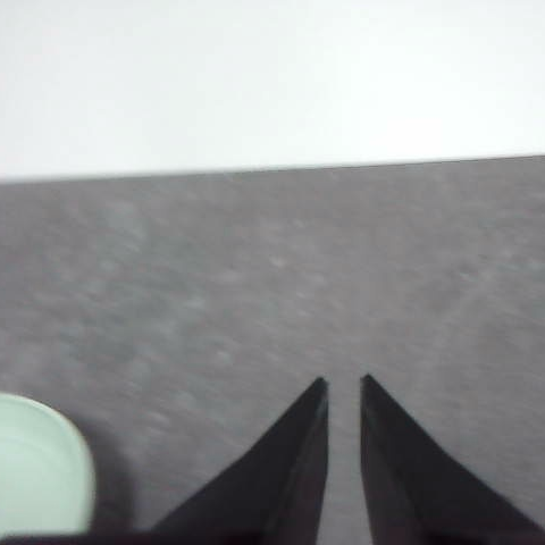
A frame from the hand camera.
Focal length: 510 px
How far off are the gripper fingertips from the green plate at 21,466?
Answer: Around 238mm to the green plate at 21,466.
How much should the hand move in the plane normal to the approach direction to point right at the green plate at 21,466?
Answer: It's 171mm to the left and 123mm down.
